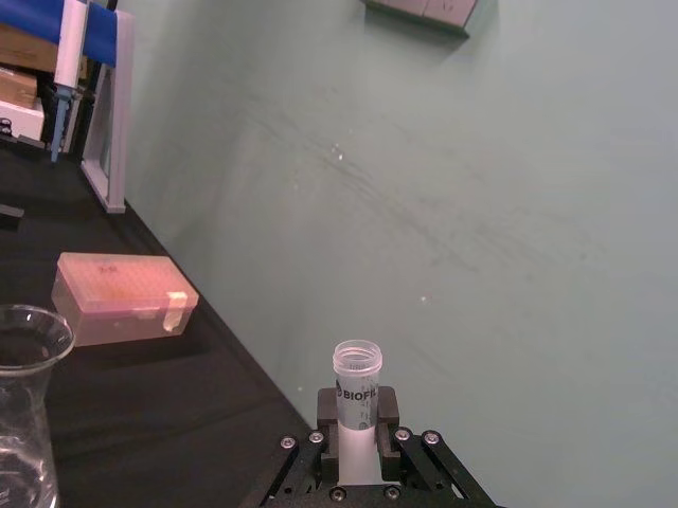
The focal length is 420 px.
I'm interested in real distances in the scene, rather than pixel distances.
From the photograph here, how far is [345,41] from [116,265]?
0.662 meters

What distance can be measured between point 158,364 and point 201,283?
0.753 meters

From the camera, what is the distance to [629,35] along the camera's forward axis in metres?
0.560

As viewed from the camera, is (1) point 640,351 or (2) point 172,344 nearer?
(2) point 172,344

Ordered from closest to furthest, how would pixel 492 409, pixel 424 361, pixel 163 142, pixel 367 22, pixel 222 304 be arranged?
pixel 492 409 → pixel 424 361 → pixel 367 22 → pixel 222 304 → pixel 163 142

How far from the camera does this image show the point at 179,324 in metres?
0.458

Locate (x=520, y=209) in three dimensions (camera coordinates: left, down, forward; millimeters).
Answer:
(-282, -71, 642)

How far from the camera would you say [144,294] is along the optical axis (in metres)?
0.417

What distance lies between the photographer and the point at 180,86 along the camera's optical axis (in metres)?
1.203

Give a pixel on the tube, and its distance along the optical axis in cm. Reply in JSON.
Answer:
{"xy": [357, 397], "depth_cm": 14.4}

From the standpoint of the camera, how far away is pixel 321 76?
0.889 m

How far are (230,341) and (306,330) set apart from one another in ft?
1.383

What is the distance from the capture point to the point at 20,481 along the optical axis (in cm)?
20.6

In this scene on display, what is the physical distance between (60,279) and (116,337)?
0.077m

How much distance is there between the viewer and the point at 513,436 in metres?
0.646

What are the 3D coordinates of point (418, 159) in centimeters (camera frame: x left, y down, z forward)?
(-14.6, -17.3, 75.1)

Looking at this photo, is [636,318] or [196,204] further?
[196,204]

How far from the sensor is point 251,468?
0.363 metres
